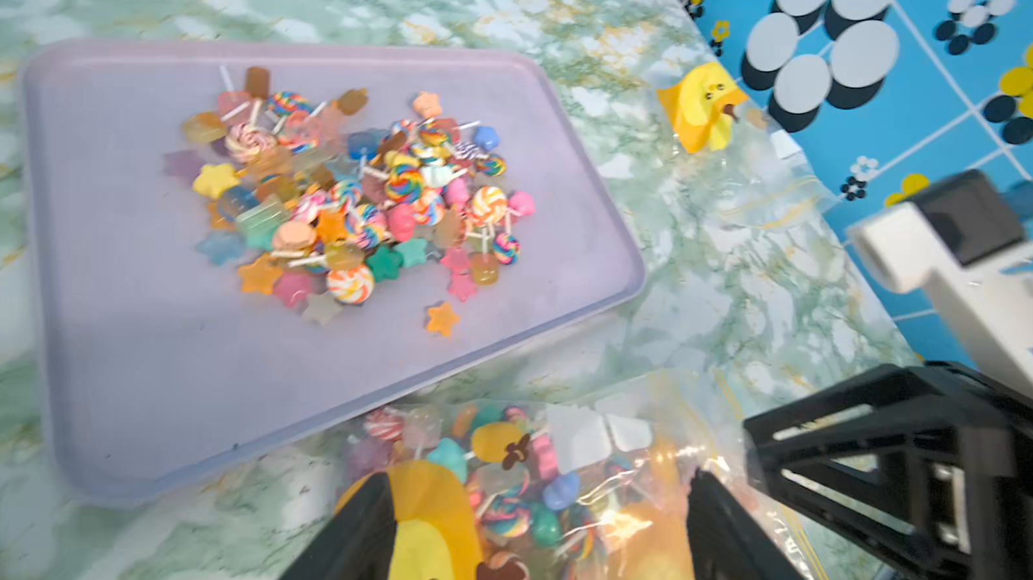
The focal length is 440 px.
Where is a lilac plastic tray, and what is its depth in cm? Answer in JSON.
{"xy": [191, 375], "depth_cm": 23.5}
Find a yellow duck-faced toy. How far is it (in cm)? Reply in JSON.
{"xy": [702, 102], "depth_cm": 50.2}
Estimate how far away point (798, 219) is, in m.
0.582
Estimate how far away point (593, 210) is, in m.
0.422
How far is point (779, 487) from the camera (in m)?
0.192
